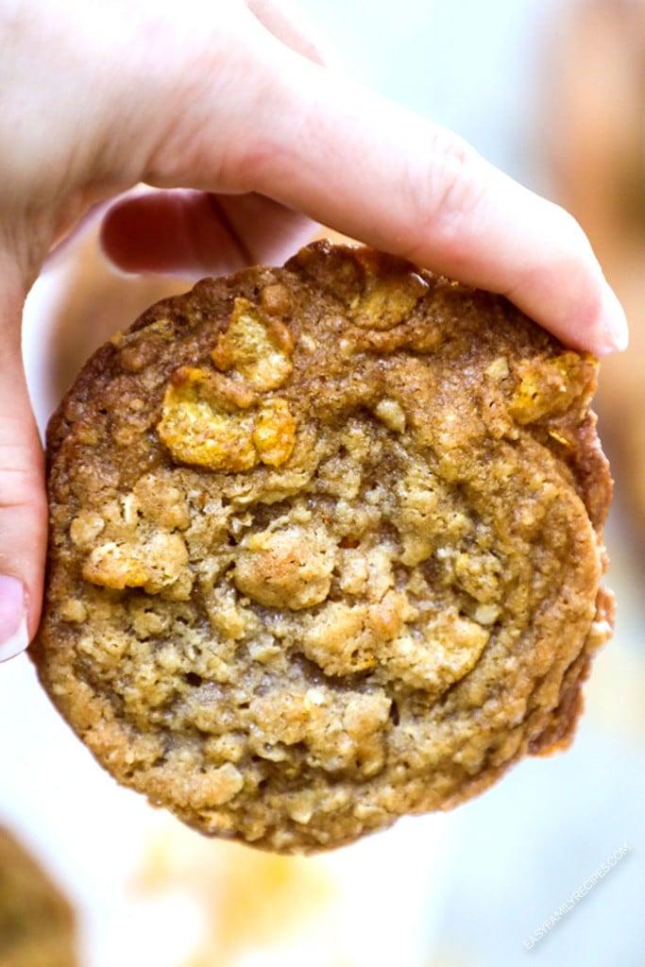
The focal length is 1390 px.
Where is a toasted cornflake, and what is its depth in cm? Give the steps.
Location: (223, 429)
Endpoints: (163, 413), (293, 446)
Size in the image = sqrt((293 - 163)^2 + (446 - 413)^2) = 134 px
Physical size: about 1.7 cm
Depth = focal length * physical size / size in the image = 1390 * 1.7 / 134 = 17.6 cm
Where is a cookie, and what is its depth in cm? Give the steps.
Location: (321, 547)
Endpoints: (147, 793), (505, 299)
Size in the image = sqrt((505 - 147)^2 + (793 - 299)^2) = 610 px
Physical size: about 8.1 cm
Depth = focal length * physical size / size in the image = 1390 * 8.1 / 610 = 18.5 cm
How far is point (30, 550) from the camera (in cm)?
18.1
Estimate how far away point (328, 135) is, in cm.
18.1
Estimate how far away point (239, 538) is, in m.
0.185
